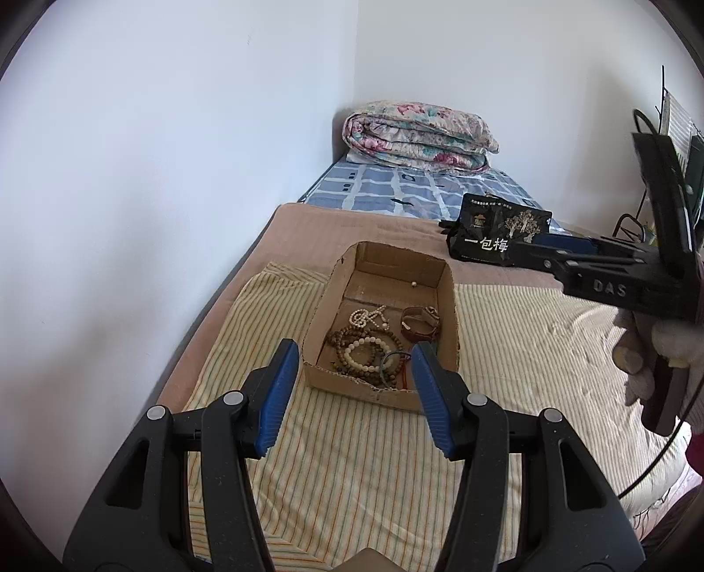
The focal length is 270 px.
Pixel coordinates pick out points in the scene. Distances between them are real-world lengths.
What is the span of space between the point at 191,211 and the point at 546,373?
0.595 meters

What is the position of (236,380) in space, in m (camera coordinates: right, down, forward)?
(-0.148, 0.131, 0.306)

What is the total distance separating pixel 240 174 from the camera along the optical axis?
0.468m

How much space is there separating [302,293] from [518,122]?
176.6cm

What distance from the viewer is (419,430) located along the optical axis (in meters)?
0.272

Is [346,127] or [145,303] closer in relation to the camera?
[145,303]

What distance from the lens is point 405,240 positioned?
0.609 m

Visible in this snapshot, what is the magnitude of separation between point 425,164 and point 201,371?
1.208m

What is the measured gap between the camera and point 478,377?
0.327 metres

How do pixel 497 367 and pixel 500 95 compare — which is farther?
pixel 500 95

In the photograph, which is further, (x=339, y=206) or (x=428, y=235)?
(x=339, y=206)

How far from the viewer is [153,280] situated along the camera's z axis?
11.22 inches

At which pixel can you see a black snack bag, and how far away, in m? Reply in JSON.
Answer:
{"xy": [498, 235], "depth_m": 0.524}

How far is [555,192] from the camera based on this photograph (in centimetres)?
151.1

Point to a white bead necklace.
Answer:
[368, 316]

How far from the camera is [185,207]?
330 millimetres

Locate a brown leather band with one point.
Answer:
(419, 324)

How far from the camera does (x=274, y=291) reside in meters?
0.442

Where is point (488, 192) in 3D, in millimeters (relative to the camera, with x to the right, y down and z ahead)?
(587, -368, 1031)

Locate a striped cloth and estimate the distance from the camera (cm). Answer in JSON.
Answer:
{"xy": [352, 462], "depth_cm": 24.1}

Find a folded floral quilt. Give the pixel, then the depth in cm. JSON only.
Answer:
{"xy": [418, 137], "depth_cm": 110.0}

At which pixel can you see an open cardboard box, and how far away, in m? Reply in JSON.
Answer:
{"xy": [329, 312], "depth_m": 0.373}

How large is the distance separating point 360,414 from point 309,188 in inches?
31.65
